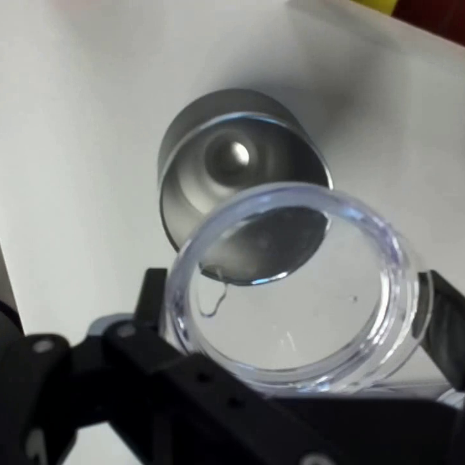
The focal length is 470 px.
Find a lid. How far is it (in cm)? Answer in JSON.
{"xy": [316, 330], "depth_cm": 35.9}
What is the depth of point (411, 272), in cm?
15.7
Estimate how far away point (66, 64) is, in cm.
29.5
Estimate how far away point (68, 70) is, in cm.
29.6
